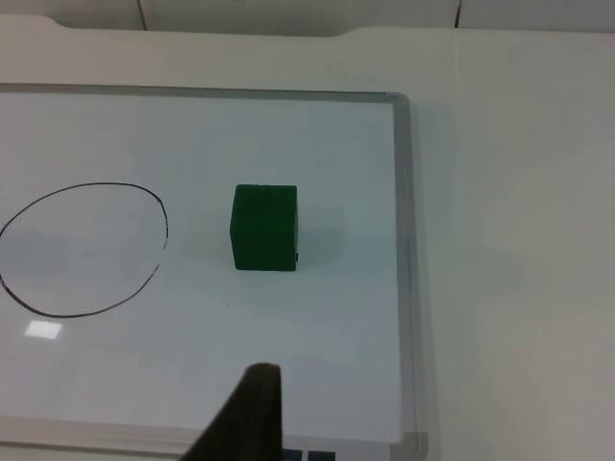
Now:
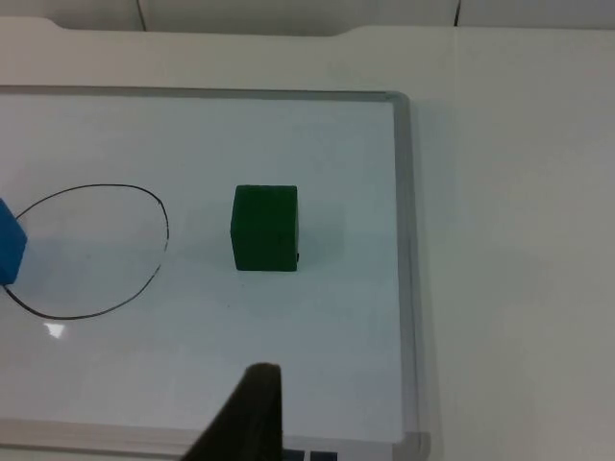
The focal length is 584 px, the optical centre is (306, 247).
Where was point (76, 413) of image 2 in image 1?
[74, 411]
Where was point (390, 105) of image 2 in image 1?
[390, 106]
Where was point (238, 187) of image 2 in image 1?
[238, 187]
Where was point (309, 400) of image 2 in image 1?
[308, 399]
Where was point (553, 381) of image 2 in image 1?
[551, 383]
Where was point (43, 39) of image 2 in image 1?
[44, 38]
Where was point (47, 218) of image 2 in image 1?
[46, 216]
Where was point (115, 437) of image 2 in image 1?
[113, 435]
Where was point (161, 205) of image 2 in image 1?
[161, 204]
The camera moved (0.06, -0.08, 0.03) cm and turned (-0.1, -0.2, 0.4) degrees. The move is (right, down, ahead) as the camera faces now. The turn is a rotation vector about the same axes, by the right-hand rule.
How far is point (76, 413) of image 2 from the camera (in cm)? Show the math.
Same point in image 1: (74, 411)
Lens distortion: small
Without the rotation = (74, 411) rotated by (0.1, 0.2, -0.4) degrees = (78, 411)
Shift in x = 78 - 76 = 2 px, too small to triangulate
Depth by eye: about 40.0 cm
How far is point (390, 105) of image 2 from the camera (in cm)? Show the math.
Same point in image 1: (390, 106)
Lens distortion: small
Without the rotation = (390, 106) rotated by (0.1, 0.2, -0.4) degrees = (391, 104)
Shift in x = 391 - 390 = 1 px, too small to triangulate
Depth by eye: about 60.1 cm
